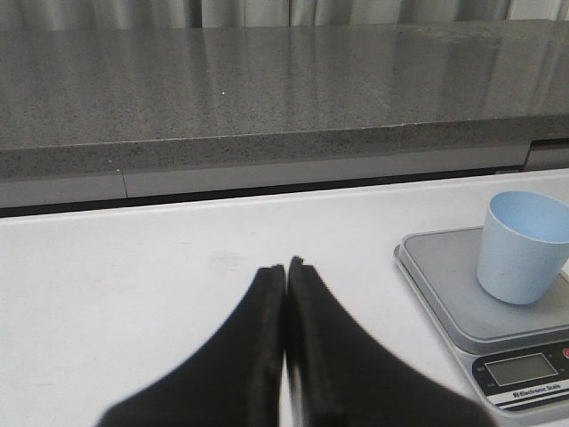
Question: Which has the lower depth value, point x=429, y=14 or point x=478, y=212?
Answer: Point x=478, y=212 is in front.

Question: Taking depth into account, what's the distance between point x=429, y=14 and point x=62, y=407?
Answer: Around 47.1 inches, point to point.

Question: checking depth order, point x=26, y=315 or point x=62, y=407 nearer the camera?
Answer: Point x=62, y=407 is closer.

Question: distance point x=26, y=315 and point x=478, y=212
Answer: They're about 21.2 inches apart.

Question: Depth to point x=290, y=35, please.
Answer: Around 39.5 inches.

Question: What depth would a depth sensor at the camera report for point x=374, y=229?
Answer: That's 21.5 inches.

Question: Could you estimate how far point x=38, y=339 is from the camera?
Answer: The depth is 15.9 inches.

